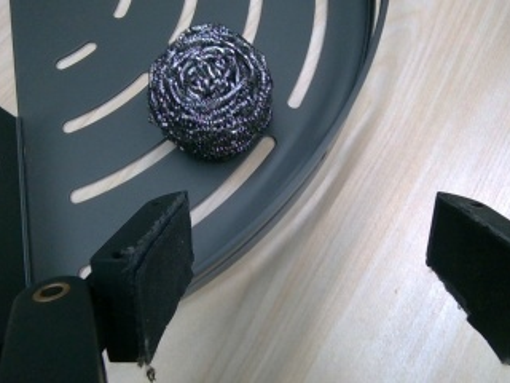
**How must the round steel-wool scourer at [209, 90] translate in the camera frame (left/right, up/down, forward/back) to arrive where the dark grey slotted quarter-round tray at [45, 160] is?**
Left: 95 mm / down: 27 mm / forward: 34 mm

**Is the width of the round steel-wool scourer greater than 40 mm?**
Yes

